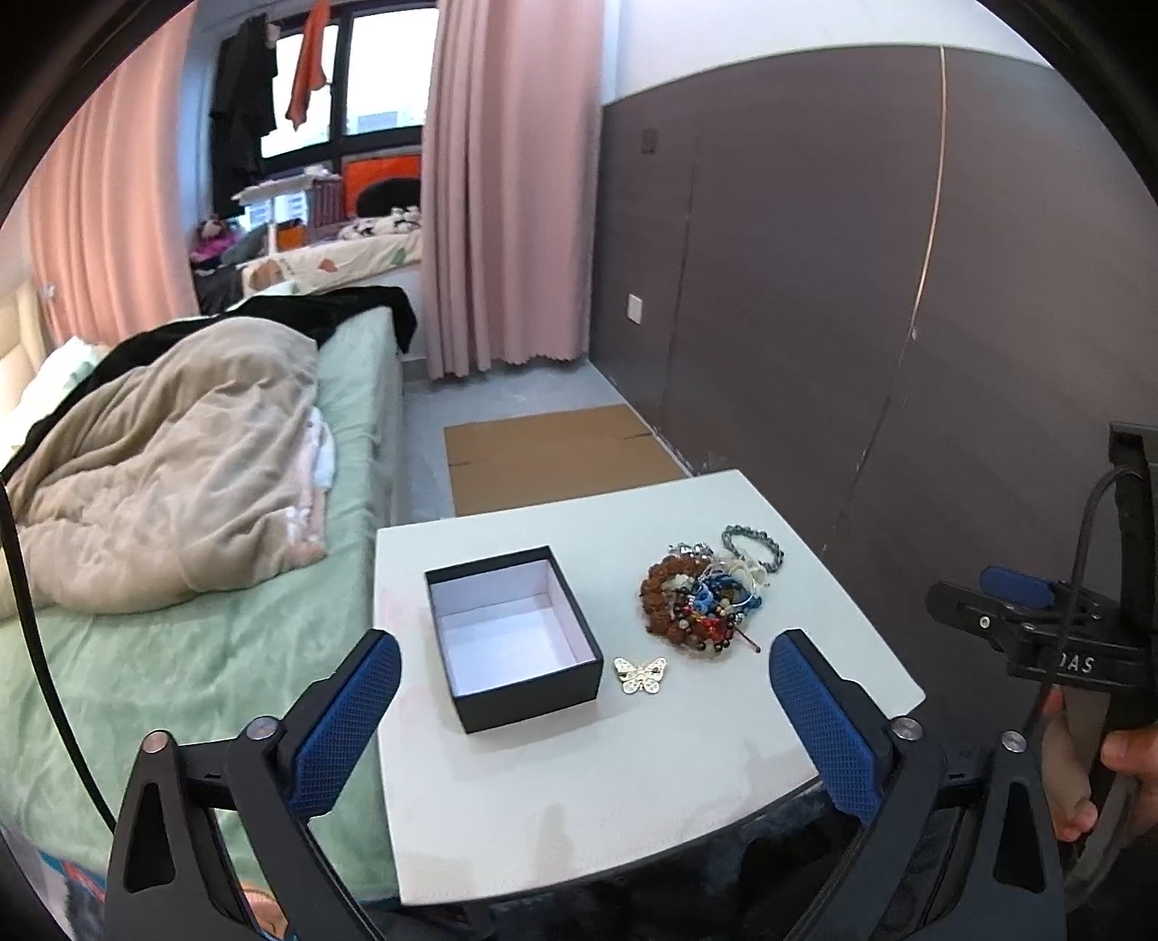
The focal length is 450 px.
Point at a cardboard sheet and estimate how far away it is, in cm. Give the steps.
Position in the image: (556, 455)
Edge pixels: (450, 472), (655, 439)
Apparent size = √((655 − 450)² + (472 − 439)²) = 208 px
True size ≈ 66.2 cm
Distance from the camera = focal length × true size / apparent size = 450 × 66.2 / 208 = 143.2 cm
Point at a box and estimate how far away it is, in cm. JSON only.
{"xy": [520, 651], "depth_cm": 34.0}
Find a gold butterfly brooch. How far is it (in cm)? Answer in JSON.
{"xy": [637, 677], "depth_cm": 32.7}
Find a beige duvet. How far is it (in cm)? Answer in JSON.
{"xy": [207, 452], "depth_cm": 42.5}
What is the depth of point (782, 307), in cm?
81.1
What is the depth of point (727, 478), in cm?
53.4
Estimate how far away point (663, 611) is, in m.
0.36
